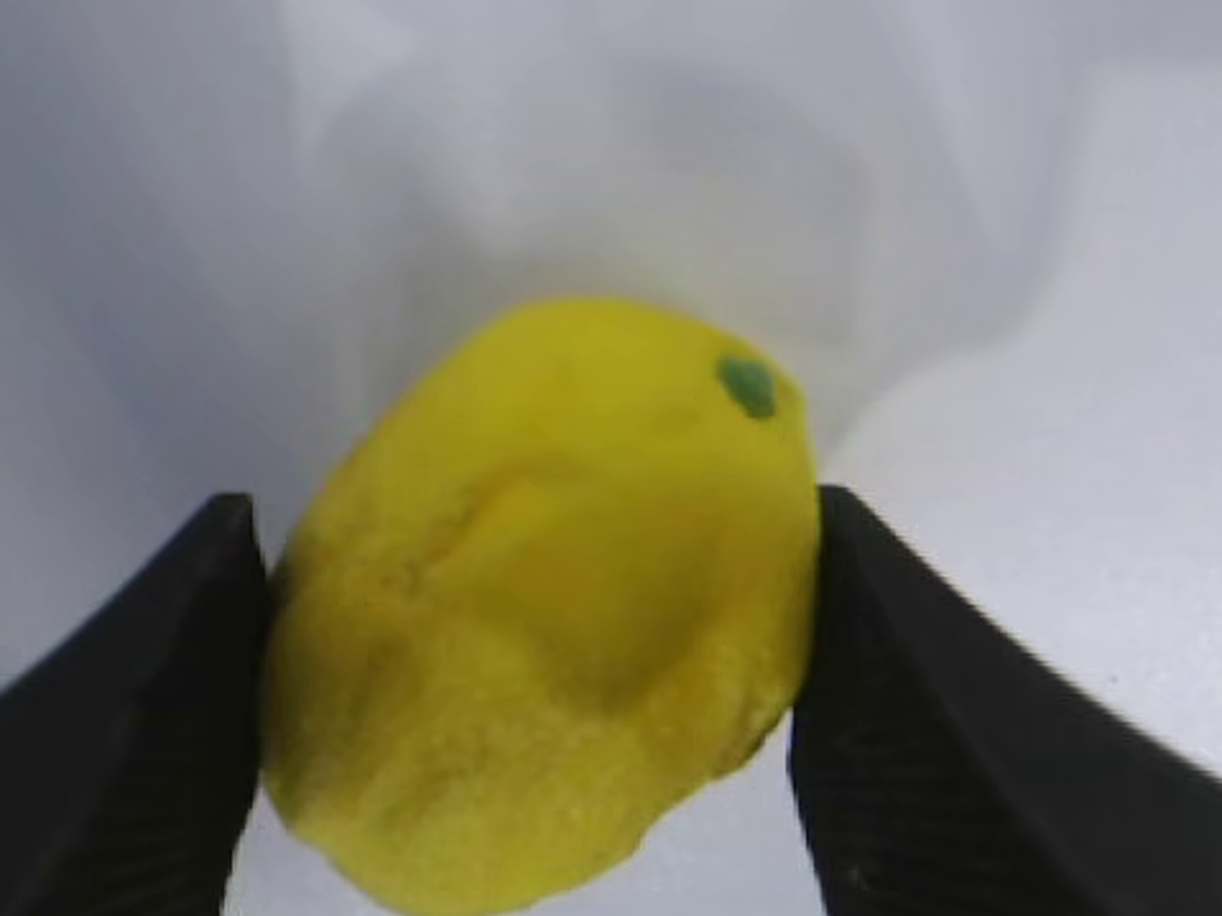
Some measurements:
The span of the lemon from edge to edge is 0.06 m.
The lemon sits 0.10 m from the camera.
